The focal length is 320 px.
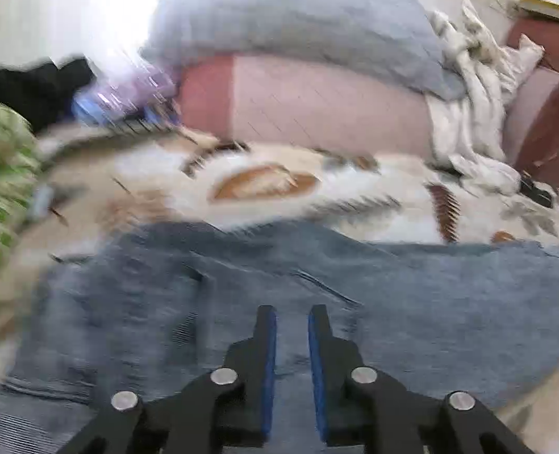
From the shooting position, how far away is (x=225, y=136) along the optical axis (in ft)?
1.824

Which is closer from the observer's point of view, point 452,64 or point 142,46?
point 142,46

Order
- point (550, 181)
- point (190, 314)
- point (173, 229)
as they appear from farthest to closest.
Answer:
1. point (550, 181)
2. point (173, 229)
3. point (190, 314)

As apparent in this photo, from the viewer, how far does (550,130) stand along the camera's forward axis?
0.651 meters

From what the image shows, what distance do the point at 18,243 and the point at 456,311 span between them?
18.41 inches

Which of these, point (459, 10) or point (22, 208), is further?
point (459, 10)

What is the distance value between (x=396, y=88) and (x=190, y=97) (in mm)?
411

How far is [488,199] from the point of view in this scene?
54.3 cm

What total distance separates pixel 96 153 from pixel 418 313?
48.2 cm

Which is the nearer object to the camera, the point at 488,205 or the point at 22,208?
the point at 22,208

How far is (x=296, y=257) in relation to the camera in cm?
28.7

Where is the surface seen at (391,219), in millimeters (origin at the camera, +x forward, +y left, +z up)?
(424, -154, 11)

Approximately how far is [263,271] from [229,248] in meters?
0.035

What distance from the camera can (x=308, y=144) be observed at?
23.07 inches

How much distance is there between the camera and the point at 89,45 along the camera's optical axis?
0.646 meters

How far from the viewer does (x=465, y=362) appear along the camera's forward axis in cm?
21.6

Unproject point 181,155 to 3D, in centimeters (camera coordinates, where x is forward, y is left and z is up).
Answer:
(50.4, 16.1, 11.7)

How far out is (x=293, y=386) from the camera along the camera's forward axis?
0.182 meters

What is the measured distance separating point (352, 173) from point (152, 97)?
0.392 m

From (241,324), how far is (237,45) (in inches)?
19.86

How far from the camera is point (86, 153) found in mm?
420

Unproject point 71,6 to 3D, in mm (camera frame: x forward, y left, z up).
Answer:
(568, 561, 593)

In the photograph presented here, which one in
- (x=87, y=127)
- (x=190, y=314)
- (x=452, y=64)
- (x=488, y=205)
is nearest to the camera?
(x=190, y=314)
